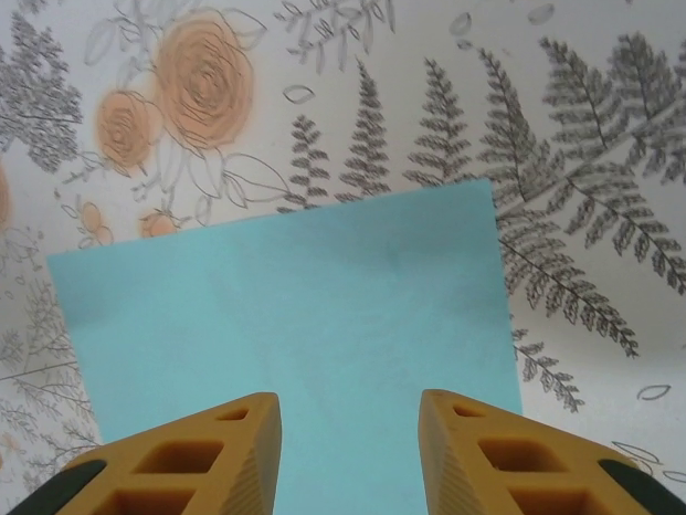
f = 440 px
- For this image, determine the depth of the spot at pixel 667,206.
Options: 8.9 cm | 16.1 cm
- 8.9 cm
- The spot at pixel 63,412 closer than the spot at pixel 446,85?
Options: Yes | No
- No
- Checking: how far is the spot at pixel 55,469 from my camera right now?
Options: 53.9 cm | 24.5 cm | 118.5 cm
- 24.5 cm
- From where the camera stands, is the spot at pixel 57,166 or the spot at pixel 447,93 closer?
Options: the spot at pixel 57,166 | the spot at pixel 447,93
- the spot at pixel 447,93
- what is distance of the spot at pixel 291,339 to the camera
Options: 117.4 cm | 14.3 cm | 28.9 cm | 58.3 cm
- 14.3 cm
